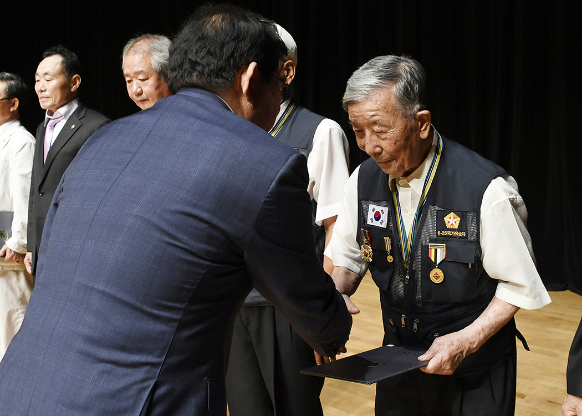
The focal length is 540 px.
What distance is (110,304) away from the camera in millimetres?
943

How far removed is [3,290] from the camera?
3.27 m

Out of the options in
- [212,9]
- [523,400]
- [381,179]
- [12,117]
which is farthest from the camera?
[12,117]

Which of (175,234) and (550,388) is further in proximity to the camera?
(550,388)

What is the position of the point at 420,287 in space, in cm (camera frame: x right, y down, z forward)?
(37, 23, 157)

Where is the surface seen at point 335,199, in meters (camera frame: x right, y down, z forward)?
(0.15, -0.03, 1.87)

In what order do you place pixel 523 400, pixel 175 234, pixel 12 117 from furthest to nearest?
pixel 12 117 → pixel 523 400 → pixel 175 234

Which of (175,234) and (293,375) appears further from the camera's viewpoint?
(293,375)

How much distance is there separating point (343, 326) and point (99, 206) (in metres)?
0.60

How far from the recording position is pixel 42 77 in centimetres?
313

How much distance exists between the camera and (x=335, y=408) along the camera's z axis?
9.14ft

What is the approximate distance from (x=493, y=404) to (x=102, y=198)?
1.22m

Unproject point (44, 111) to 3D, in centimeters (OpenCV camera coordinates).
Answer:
(-380, -149, 838)

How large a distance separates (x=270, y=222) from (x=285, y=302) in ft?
0.64

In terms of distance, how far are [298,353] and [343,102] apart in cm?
85

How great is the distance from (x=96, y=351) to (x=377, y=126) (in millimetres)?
974

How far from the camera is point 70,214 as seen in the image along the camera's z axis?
1.02m

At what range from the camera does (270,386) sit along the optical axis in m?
1.86

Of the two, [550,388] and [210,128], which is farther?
[550,388]

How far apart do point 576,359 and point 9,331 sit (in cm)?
309

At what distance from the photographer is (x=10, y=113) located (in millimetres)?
3473

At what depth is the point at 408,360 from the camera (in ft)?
4.60

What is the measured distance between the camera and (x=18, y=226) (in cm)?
326
